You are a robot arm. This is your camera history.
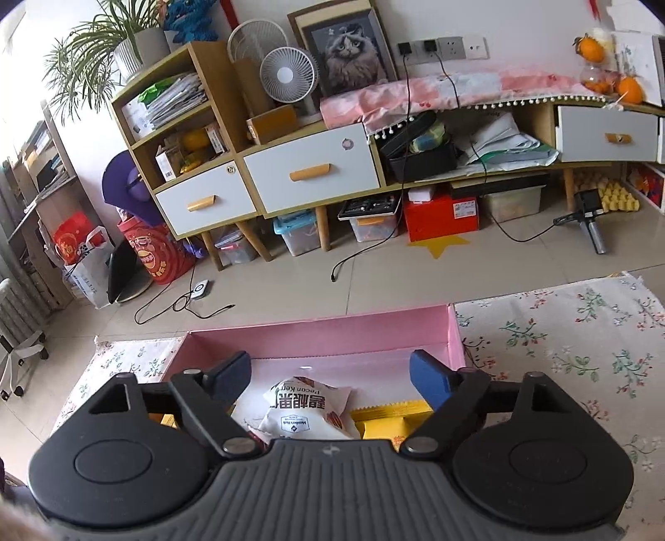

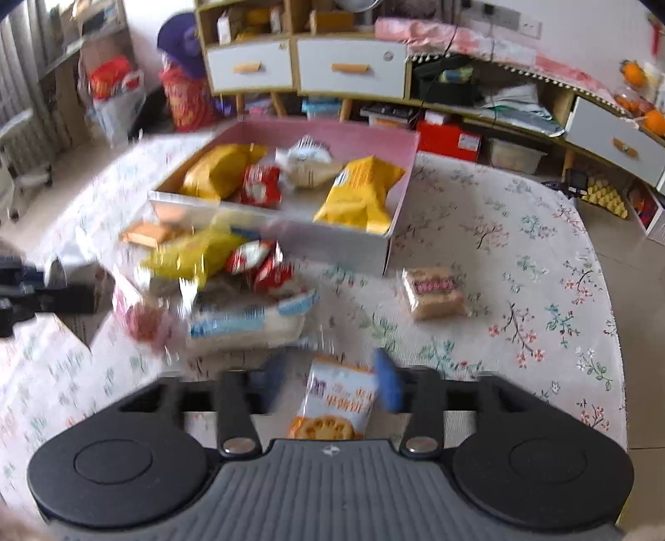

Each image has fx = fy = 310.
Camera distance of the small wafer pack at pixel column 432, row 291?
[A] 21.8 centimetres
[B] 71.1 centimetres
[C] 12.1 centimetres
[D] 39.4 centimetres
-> [A]
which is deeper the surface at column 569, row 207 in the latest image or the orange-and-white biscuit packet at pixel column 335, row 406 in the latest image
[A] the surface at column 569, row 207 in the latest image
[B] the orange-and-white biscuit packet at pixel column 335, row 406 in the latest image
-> [A]
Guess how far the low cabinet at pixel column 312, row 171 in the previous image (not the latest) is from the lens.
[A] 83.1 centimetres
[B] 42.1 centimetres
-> [A]
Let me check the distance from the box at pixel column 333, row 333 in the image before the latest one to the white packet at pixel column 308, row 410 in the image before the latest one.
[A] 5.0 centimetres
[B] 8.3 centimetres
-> [B]
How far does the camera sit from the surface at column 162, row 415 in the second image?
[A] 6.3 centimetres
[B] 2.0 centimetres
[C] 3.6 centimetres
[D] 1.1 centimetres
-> [A]
